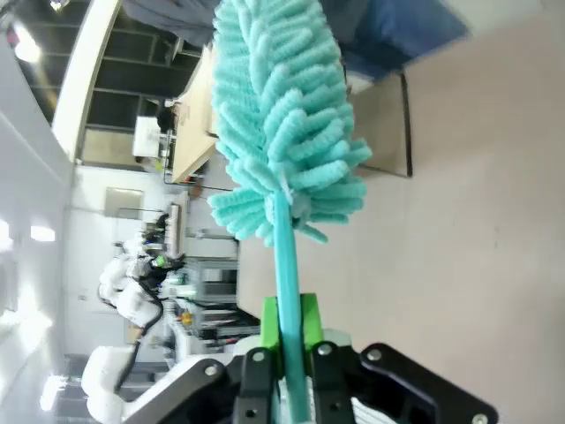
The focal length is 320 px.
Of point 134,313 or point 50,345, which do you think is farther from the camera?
point 50,345

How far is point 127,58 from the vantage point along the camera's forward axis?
16.724 ft

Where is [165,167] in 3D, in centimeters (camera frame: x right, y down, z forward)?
(-196.1, -84.6, 500.7)

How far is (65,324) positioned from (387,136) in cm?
624.1

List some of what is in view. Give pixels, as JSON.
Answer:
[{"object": "teal duster", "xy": [282, 116]}]

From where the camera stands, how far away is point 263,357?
0.336 ft

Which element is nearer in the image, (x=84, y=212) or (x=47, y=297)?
(x=47, y=297)

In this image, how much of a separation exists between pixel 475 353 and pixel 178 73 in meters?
6.529

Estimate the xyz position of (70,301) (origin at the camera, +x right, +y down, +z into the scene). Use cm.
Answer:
(-388.7, 151.8, 475.9)

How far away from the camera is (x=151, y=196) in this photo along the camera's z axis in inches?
216.41

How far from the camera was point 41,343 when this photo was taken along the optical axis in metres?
3.279

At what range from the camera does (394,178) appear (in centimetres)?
56.6

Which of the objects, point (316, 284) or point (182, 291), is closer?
point (316, 284)

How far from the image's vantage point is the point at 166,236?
2.461 m

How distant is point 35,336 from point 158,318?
12.149 ft

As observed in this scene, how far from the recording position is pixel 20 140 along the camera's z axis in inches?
95.48

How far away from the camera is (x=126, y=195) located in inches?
208.24

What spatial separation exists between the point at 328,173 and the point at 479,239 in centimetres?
37.7
